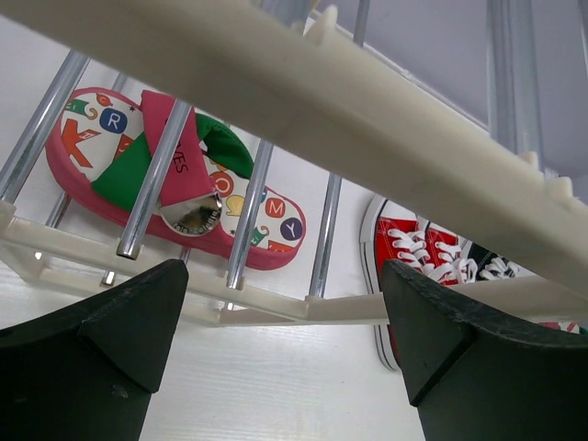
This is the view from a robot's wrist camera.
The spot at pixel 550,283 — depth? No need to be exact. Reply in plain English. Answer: The depth is 11 cm.
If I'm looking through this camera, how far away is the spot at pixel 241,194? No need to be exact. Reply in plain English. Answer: 34 cm or so.
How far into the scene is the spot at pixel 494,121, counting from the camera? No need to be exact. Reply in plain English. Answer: It's 7 cm away.
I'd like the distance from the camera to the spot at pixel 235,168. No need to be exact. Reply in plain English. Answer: It's about 34 cm away.
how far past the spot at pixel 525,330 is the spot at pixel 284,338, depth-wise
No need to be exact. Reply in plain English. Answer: Around 33 cm deeper.
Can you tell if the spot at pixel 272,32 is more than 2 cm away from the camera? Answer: Yes.
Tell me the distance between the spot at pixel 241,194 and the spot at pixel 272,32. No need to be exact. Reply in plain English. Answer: roughly 30 cm
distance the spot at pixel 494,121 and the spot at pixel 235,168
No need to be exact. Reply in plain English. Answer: 28 cm or so.
